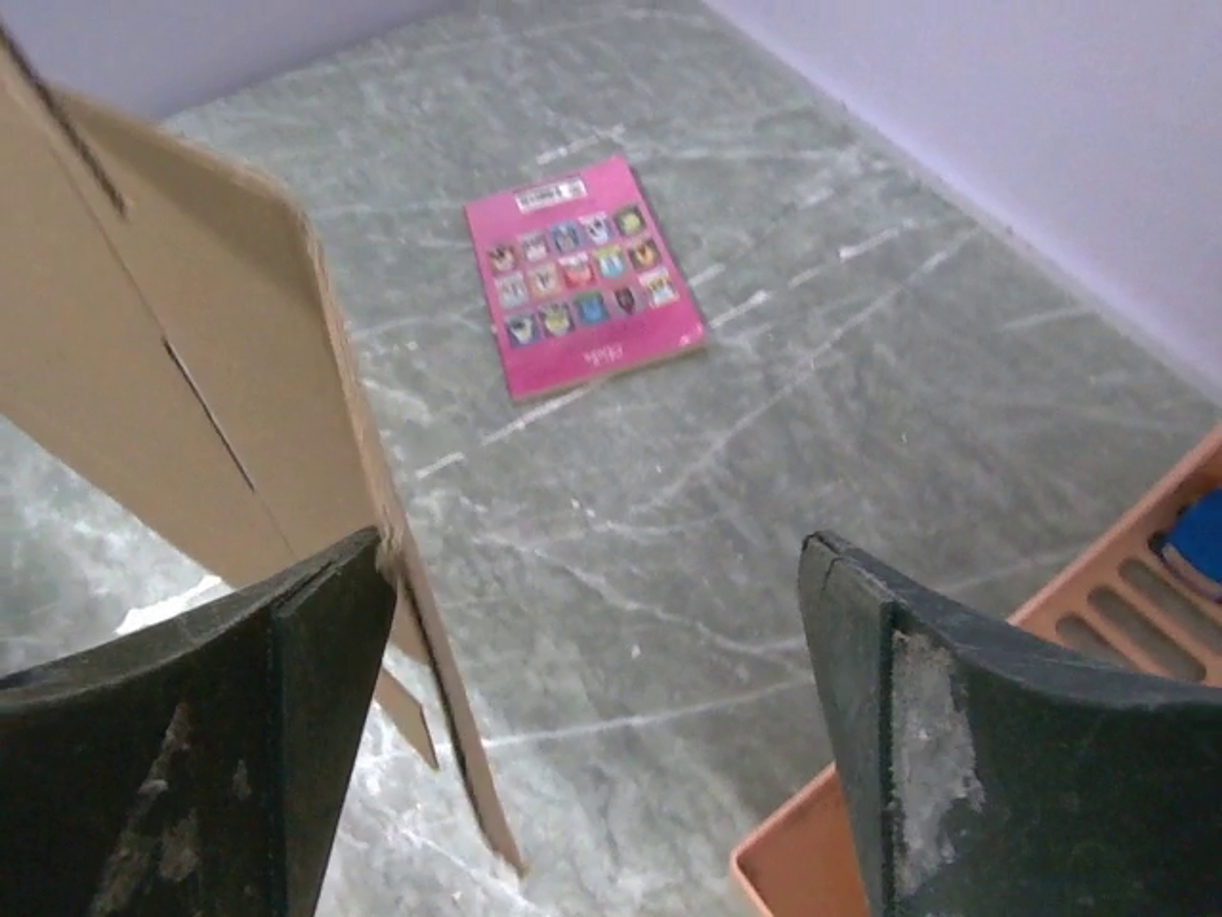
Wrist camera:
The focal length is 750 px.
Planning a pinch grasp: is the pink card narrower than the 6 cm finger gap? no
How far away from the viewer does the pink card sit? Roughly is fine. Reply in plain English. Maybe 51 cm.
